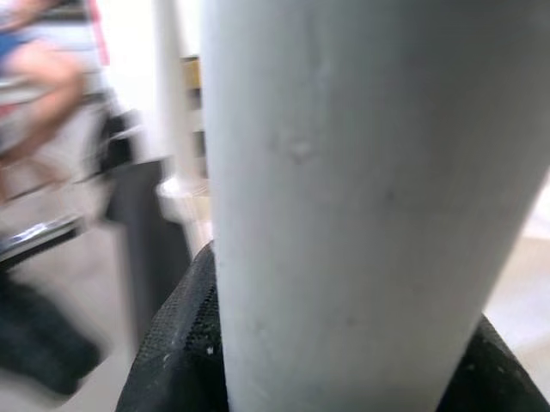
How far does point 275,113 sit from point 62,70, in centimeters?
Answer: Looks like 113.6 centimeters.
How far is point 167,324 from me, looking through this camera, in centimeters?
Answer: It's about 6.1 centimeters away.
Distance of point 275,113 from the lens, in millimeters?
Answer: 48 millimeters or so.
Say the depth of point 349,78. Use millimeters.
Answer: 43 millimeters.
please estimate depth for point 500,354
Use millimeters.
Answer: Around 62 millimeters.
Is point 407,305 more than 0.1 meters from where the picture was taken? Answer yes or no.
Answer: no
